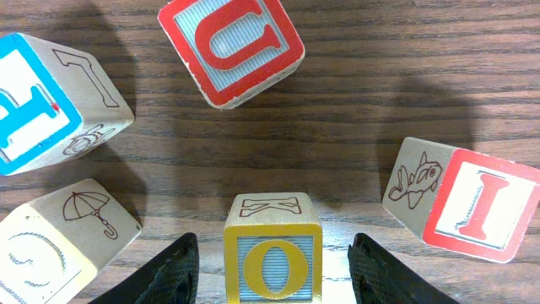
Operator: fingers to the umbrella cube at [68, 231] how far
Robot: 63 millimeters
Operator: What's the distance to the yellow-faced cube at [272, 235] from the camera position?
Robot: 80 millimeters
